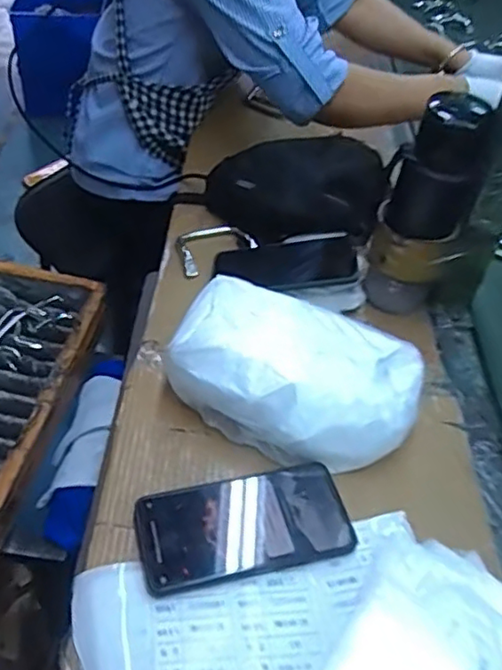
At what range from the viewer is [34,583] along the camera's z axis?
0.920 meters

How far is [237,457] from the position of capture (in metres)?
0.556

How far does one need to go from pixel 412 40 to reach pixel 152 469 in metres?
0.929

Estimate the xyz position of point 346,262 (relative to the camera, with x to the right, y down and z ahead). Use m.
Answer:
(0.105, -0.081, 0.689)

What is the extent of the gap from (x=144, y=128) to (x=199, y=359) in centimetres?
53.2

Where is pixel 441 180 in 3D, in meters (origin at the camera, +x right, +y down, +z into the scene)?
(0.179, -0.147, 0.591)

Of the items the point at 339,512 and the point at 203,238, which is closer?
the point at 339,512

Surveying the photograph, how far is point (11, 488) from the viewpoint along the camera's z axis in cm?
71.4

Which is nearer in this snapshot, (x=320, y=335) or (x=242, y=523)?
(x=242, y=523)

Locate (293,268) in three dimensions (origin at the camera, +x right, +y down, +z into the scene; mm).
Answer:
(48, -77, 705)

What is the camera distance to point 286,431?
0.529 m

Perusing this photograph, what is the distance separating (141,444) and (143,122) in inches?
22.48

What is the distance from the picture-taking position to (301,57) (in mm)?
778

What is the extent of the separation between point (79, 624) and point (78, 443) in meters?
0.422

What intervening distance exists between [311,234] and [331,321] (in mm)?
208

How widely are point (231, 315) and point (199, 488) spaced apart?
150mm

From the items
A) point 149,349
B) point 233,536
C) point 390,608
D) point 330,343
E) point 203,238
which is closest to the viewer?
point 390,608

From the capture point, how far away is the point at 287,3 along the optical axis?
76.7 cm

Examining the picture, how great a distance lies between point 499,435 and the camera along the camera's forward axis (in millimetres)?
607

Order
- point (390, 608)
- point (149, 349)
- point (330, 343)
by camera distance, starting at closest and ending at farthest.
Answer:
point (390, 608)
point (330, 343)
point (149, 349)

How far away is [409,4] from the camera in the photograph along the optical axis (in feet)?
4.622

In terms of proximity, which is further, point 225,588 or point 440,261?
point 440,261

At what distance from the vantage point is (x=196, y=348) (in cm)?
53.7
